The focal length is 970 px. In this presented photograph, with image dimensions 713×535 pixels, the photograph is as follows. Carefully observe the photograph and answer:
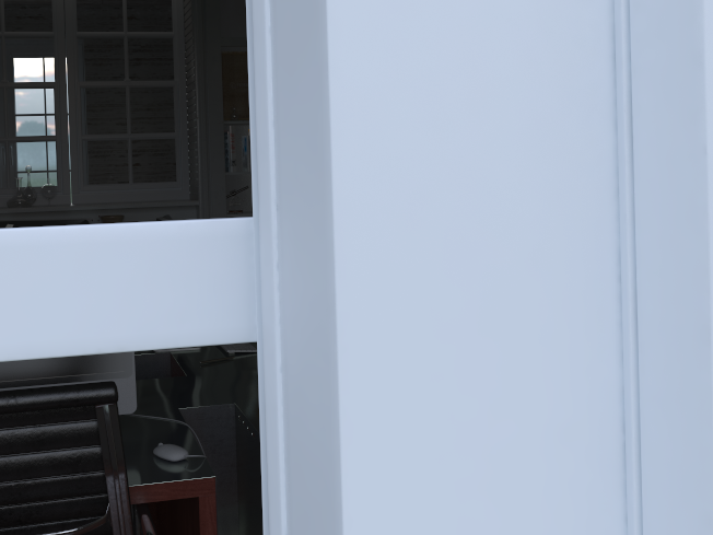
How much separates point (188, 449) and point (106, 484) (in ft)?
1.74

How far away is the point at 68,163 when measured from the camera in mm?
5797

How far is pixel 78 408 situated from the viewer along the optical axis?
1.82 meters

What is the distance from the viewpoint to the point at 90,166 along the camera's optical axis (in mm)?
5866

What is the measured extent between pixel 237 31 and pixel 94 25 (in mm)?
2250

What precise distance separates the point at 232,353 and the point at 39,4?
323cm

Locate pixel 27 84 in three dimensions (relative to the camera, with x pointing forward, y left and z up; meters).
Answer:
(5.68, 1.99, 1.10)

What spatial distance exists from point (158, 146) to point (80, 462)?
4.36m

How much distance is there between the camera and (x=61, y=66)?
5725 millimetres

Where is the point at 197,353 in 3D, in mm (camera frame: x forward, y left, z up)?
(3545, 585, -314)

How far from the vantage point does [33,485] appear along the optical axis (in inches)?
71.8

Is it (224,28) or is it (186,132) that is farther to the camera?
(224,28)

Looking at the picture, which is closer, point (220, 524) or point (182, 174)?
point (220, 524)

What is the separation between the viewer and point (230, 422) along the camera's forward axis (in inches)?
111

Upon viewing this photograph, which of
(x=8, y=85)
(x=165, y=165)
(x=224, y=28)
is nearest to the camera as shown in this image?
(x=8, y=85)

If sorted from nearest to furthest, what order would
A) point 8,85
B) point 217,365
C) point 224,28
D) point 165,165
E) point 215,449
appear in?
point 215,449 → point 217,365 → point 8,85 → point 165,165 → point 224,28

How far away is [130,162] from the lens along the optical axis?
5.92 meters

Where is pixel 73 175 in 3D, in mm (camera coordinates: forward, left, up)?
(5814, 1738, 560)

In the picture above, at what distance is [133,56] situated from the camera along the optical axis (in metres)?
5.88

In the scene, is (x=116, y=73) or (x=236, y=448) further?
(x=116, y=73)

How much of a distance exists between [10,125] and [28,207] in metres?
0.59

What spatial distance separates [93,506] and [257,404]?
948 mm

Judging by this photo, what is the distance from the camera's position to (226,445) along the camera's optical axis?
2823mm
